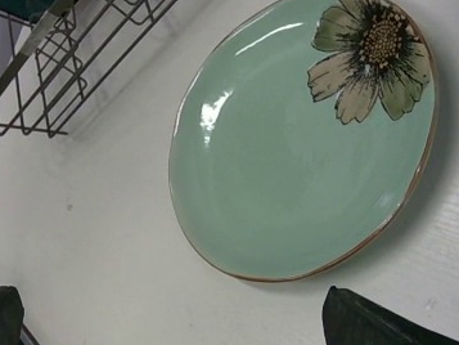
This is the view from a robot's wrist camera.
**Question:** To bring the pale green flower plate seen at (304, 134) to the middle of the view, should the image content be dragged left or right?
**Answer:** left

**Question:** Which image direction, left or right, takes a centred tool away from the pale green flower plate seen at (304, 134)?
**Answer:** left

